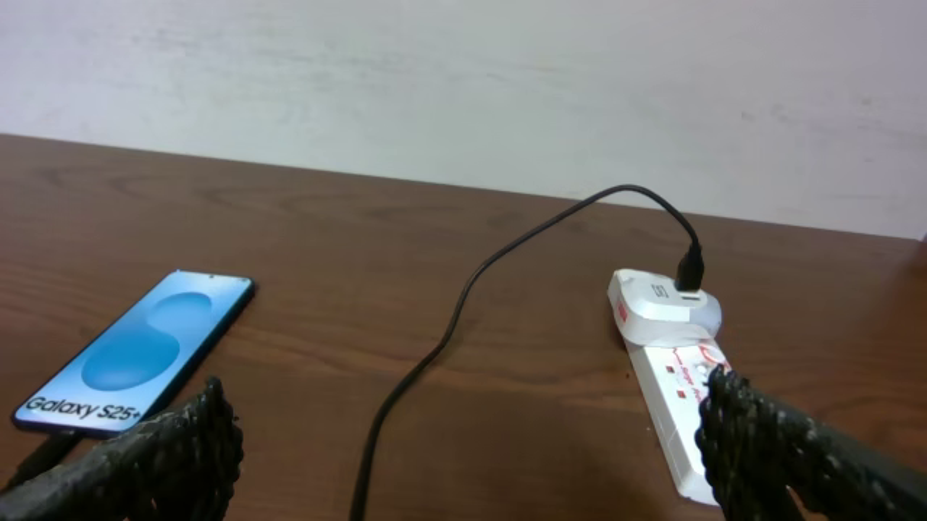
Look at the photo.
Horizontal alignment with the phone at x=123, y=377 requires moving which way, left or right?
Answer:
In this image, the phone at x=123, y=377 sits on the gripper's left.
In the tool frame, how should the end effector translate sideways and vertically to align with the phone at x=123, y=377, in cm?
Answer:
The in-plane displacement from the gripper axis to the phone at x=123, y=377 amounts to 20.9cm to the left and 11.6cm down.
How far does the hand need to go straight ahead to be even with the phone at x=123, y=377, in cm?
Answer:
Along where the gripper points, the separation between its tips and the phone at x=123, y=377 is 15.9cm.
